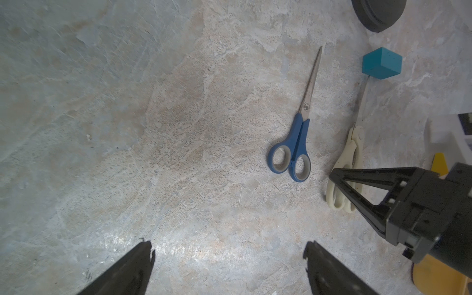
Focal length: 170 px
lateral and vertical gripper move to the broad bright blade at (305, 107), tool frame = right by 3.8 in, up by 1.7 in
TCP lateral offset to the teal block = right by 8.4 in
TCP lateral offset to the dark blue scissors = right by 3.1 in
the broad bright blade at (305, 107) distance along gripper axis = 6.0 in
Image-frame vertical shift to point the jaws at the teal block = up
